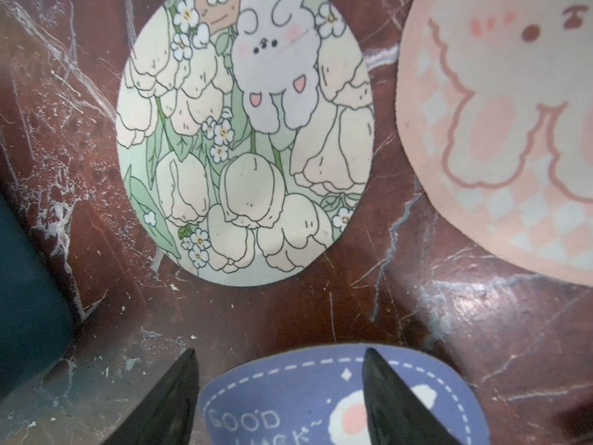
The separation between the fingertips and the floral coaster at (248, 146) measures 11.2cm.
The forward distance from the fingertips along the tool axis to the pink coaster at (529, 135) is 5.1cm.
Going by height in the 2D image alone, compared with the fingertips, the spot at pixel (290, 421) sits lower.
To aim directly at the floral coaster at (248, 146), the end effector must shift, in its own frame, up.
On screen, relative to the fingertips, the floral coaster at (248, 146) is higher.
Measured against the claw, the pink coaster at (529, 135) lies right.
